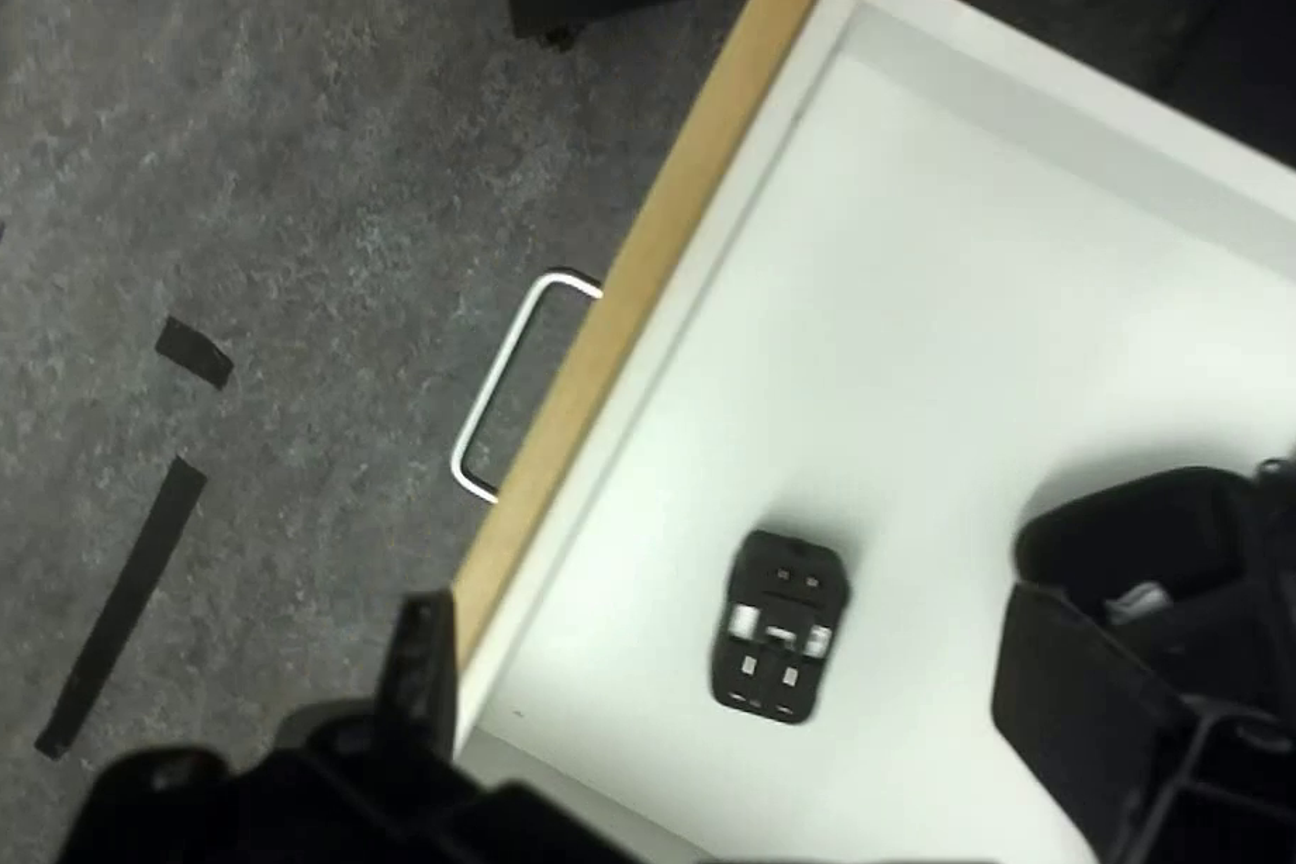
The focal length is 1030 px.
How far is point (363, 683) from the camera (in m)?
1.38
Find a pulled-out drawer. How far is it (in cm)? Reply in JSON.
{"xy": [930, 276], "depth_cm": 45.2}
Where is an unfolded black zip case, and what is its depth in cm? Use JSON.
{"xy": [1139, 528], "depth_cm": 44.7}
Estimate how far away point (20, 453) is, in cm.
139.7
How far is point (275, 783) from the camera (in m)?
0.12
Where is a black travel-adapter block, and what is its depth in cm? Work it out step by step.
Position in the image: (780, 628)
Edges: (751, 714), (801, 540)
Size in the image = √((801 − 751)² + (714 − 540)²) = 181 px
True size ≈ 8.3 cm
Depth = focal length × true size ÷ size in the image = 1030 × 8.3 ÷ 181 = 47.2 cm
